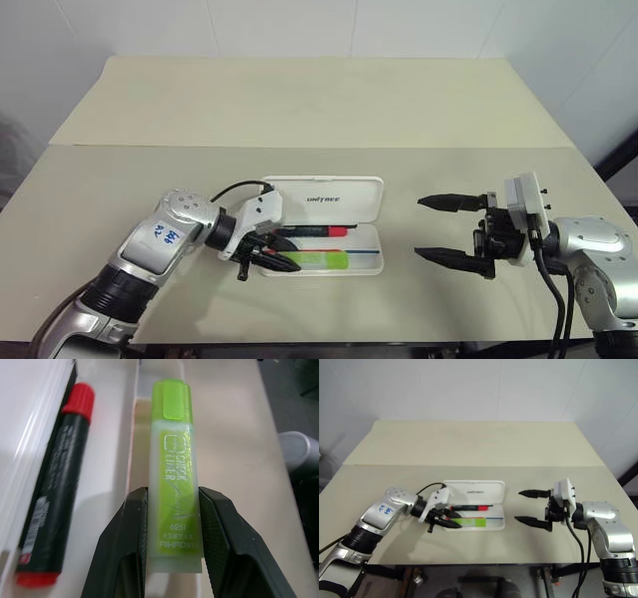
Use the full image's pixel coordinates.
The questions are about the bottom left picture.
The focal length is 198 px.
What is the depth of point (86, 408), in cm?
13.8
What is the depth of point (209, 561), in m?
0.074
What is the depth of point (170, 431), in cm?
10.1
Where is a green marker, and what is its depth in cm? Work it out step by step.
Location: (174, 468)
Edge pixels: (149, 476), (196, 476)
Span in pixels = 196 - 149 = 47 px
Actual span ~ 2.2 cm
Depth = focal length * actual span / span in pixels = 198 * 2.2 / 47 = 9.3 cm
